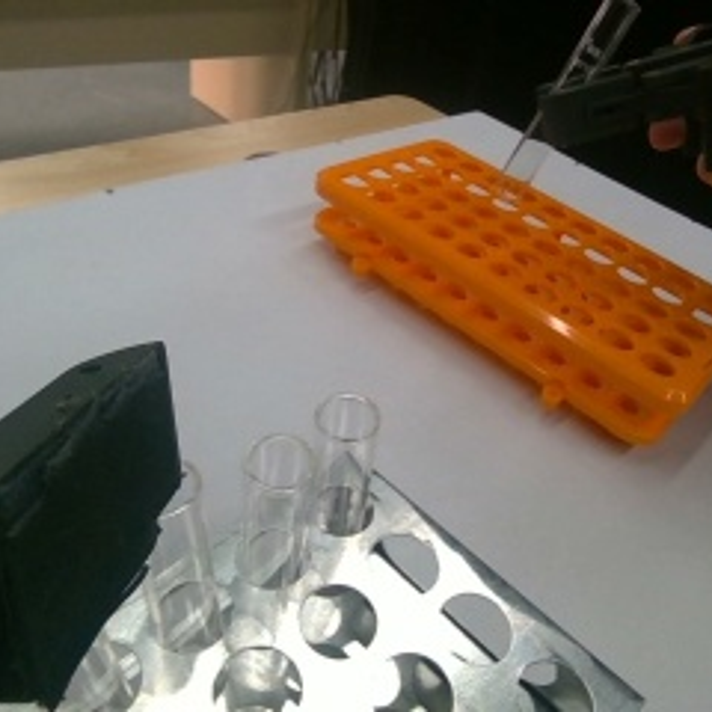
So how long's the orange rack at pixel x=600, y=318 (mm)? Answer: 239 millimeters
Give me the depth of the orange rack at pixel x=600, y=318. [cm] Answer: 32.2 centimeters
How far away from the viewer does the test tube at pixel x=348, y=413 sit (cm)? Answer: 15.2 centimeters
